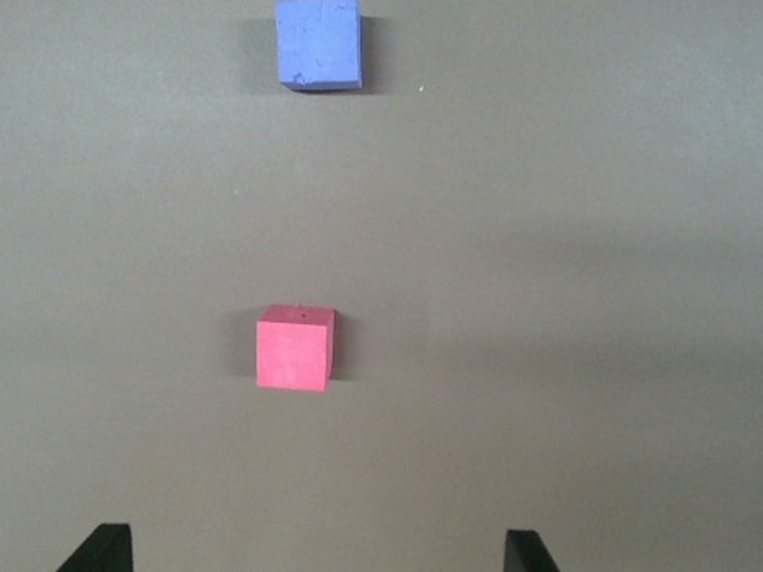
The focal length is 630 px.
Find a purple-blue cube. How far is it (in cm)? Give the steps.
Location: (318, 30)
Endpoints: (277, 46), (360, 42)
Span in pixels = √((360 - 277)² + (46 - 42)²) = 83 px
True span ≈ 6.3 cm
Distance from the camera = focal length × true span / span in pixels = 630 × 6.3 / 83 = 47.8 cm
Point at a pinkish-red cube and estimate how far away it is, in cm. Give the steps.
Location: (294, 334)
Endpoints: (257, 344), (332, 350)
Span in pixels = √((332 - 257)² + (350 - 344)²) = 75 px
True span ≈ 6.4 cm
Distance from the camera = focal length × true span / span in pixels = 630 × 6.4 / 75 = 53.8 cm
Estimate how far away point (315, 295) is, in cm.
58.4
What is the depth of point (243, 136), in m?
0.550
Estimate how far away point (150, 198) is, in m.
0.568
